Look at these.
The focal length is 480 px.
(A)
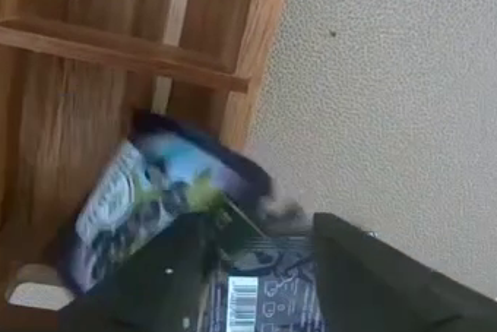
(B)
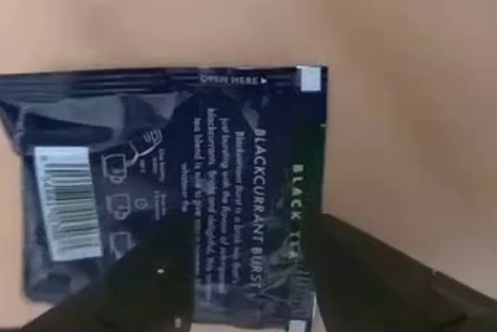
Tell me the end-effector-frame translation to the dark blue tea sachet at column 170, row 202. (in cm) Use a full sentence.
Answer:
The arm brings its fingertips to the dark blue tea sachet at column 170, row 202 by translating the gripper 2.0 cm left, 1.3 cm up and 1.1 cm back.
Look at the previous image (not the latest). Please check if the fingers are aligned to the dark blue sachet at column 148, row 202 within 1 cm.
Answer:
No
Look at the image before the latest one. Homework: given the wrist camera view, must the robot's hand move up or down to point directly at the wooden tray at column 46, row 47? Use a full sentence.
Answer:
Pointing the TCP at the wooden tray at column 46, row 47 means moving it in the image up.
